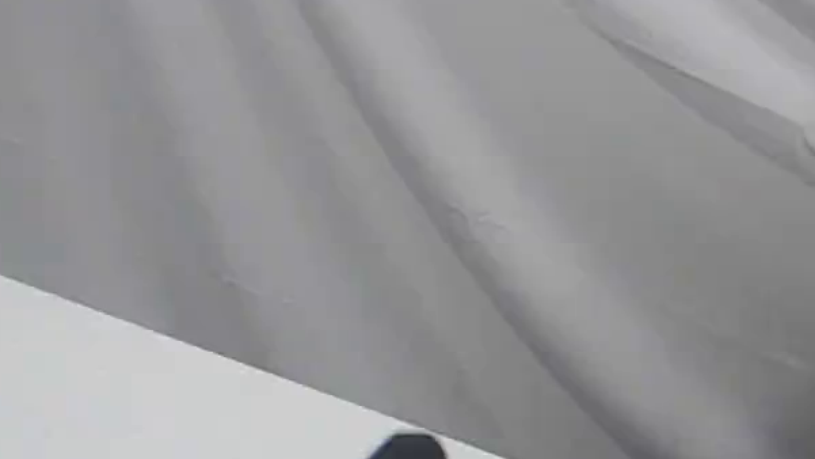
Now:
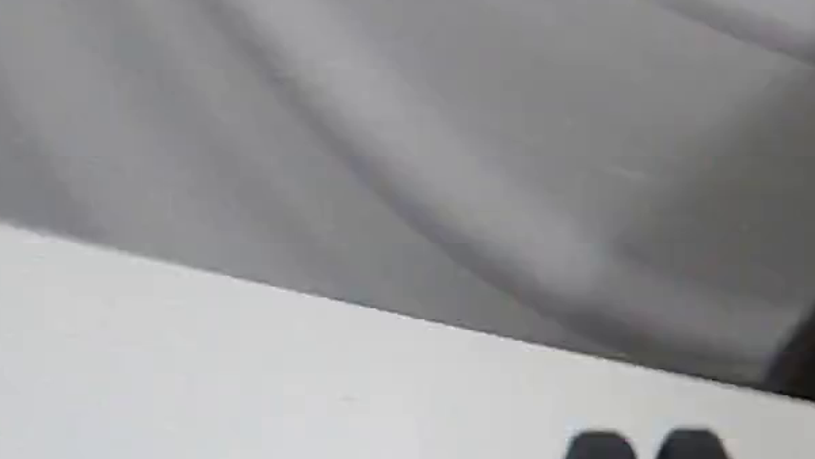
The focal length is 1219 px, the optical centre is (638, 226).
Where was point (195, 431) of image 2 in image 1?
out of view
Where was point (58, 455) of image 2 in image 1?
out of view
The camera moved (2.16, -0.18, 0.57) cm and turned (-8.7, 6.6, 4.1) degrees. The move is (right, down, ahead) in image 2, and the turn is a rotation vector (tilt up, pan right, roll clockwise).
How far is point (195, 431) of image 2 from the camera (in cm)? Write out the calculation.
Same point in image 1: out of view, so can't triangulate
Estimated depth ≈ 58.8 cm
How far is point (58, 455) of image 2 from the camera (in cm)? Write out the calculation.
Same point in image 1: out of view, so can't triangulate
Estimated depth ≈ 54.2 cm
